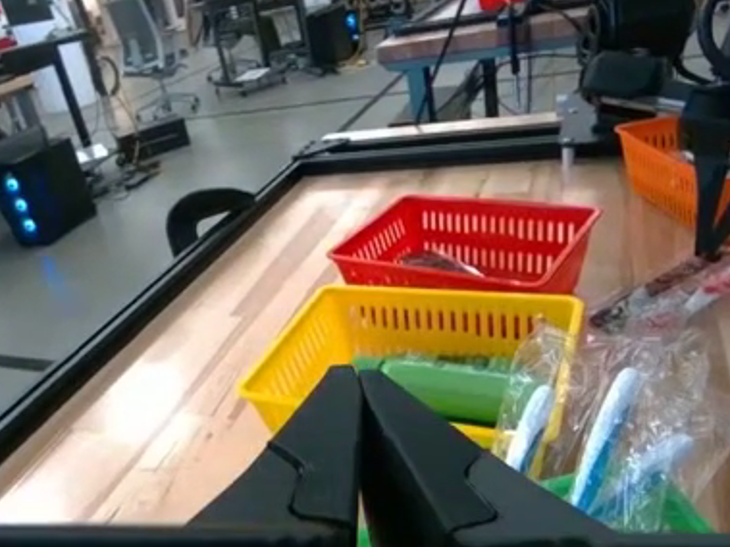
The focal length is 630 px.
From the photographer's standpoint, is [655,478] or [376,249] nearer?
[655,478]

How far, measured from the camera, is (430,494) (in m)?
0.065

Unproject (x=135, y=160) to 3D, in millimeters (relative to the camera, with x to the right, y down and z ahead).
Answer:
(-1542, -756, 4079)

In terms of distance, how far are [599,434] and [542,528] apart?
0.190 metres

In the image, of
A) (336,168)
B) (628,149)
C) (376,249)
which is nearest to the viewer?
(376,249)

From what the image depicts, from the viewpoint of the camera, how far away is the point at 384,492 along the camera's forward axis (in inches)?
3.17

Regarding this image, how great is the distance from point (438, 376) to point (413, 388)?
0.014 meters

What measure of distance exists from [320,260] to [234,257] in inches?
4.11

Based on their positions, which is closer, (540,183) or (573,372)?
(573,372)

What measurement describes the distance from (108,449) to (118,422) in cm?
2.7

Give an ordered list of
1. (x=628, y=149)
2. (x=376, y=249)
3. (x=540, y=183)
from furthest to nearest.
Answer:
(x=540, y=183)
(x=628, y=149)
(x=376, y=249)

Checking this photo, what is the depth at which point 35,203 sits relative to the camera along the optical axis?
3.302m

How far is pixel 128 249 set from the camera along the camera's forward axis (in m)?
3.092

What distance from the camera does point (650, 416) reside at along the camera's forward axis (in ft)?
0.779

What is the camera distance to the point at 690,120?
37.8 centimetres

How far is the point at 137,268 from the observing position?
2837mm

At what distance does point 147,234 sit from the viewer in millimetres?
3216

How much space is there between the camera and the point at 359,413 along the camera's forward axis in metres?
0.086

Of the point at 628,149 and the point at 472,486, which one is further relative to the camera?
the point at 628,149

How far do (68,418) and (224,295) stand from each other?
0.597 feet

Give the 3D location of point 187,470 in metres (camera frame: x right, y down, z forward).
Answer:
(-0.107, 0.119, 0.363)

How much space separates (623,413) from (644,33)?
480mm

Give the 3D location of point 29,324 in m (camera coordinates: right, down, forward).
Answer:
(-1.420, 0.215, 2.495)
